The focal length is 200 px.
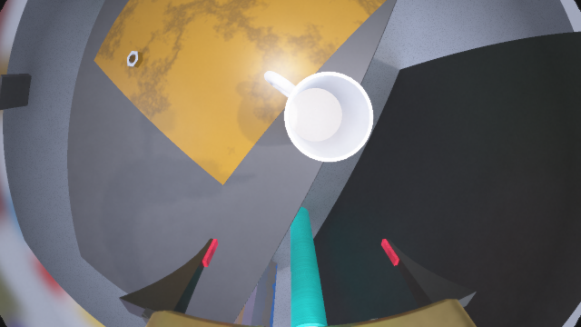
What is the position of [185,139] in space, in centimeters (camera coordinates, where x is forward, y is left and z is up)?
(27.6, 15.7, 3.6)

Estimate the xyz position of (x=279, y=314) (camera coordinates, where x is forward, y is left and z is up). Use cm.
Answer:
(119.5, 8.2, -109.7)

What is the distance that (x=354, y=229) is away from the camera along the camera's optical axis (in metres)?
0.679

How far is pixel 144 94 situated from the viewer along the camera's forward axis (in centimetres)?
25.7

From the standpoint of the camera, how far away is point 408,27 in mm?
733

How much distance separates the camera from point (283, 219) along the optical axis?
1.021 ft

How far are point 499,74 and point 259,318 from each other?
3.637 feet

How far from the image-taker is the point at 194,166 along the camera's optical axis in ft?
0.949

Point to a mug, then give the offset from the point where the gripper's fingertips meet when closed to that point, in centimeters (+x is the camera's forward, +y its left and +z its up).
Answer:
(325, 114), offset (14.8, -4.0, 11.5)

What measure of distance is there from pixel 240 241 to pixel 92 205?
1.274 feet

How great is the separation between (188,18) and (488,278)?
0.620 m

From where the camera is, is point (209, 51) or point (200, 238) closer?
point (209, 51)

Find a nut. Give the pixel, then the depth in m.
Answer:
(132, 59), 0.234 m

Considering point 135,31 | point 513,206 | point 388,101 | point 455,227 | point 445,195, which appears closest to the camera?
point 513,206

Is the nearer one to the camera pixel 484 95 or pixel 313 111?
pixel 313 111

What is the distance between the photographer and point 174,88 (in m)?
0.256

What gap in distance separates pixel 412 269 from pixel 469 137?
42.9 centimetres

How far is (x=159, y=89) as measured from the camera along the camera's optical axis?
0.839 ft

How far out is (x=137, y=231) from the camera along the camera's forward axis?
32.4 centimetres
